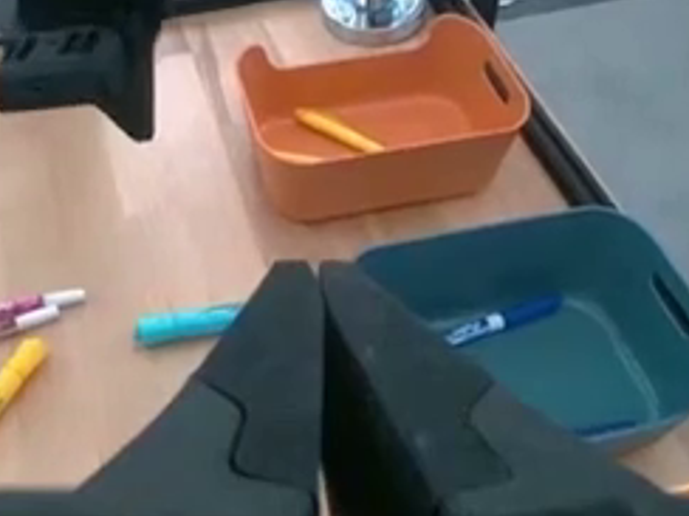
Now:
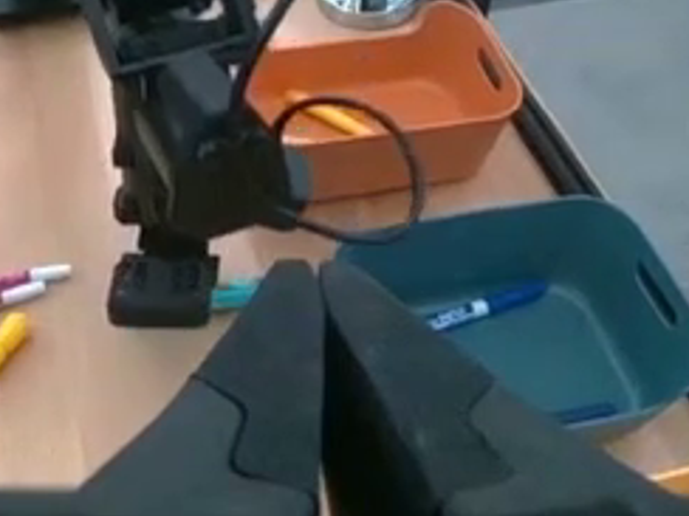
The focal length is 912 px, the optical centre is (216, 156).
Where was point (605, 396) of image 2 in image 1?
[625, 409]
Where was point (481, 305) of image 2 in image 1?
[496, 320]
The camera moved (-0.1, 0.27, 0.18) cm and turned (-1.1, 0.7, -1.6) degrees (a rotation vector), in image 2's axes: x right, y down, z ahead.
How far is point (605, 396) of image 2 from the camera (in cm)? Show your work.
In image 1: (625, 409)
Lens distortion: small
With the camera's turn undone = (625, 409) rotated by (1.1, -0.7, 1.6) degrees = (603, 400)
Disparity in y = 400 − 396 = 4 px, too small to triangulate
Depth by eye ≈ 56.3 cm
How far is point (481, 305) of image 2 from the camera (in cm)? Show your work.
In image 1: (496, 320)
Lens distortion: small
With the camera's turn undone = (496, 320) rotated by (1.1, -0.7, 1.6) degrees = (479, 309)
Disparity in y = 309 − 305 = 4 px, too small to triangulate
Depth by eye ≈ 60.6 cm
